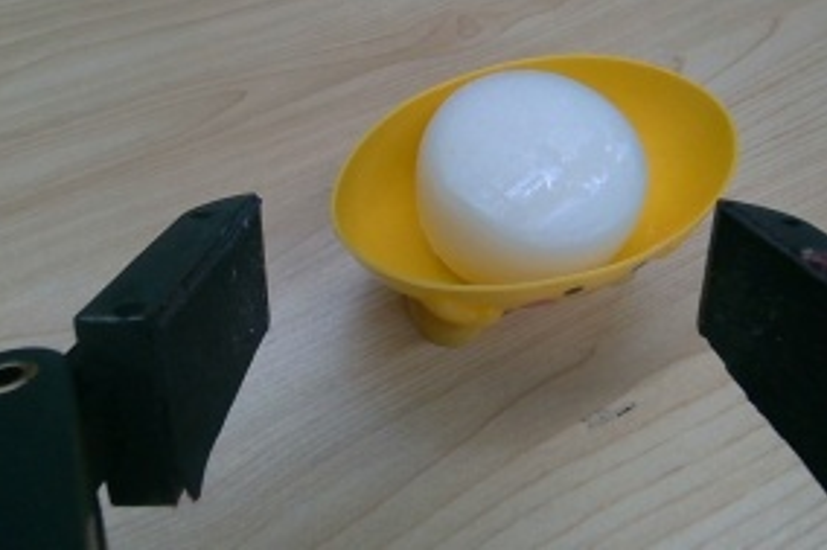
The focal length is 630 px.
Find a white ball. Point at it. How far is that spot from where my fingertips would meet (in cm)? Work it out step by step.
Where the fingertips would meet: pixel (476, 243), depth ≈ 11.4 cm
White ball: pixel (531, 155), depth ≈ 17.2 cm
Forward = object depth − fingertip depth = 17.2 − 11.4 = 5.8 cm
Right of the fingertips ≈ 2.0 cm
Down from the fingertips ≈ -2.0 cm
Straight-line distance = √(forward² + right² + down²) = √(5.8² + 2.0² + (-2.0)²) = 6.5 cm
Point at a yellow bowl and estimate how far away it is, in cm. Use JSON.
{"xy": [677, 114], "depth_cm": 20.5}
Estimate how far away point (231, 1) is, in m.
0.289
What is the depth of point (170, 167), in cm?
23.9
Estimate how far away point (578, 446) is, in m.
0.195
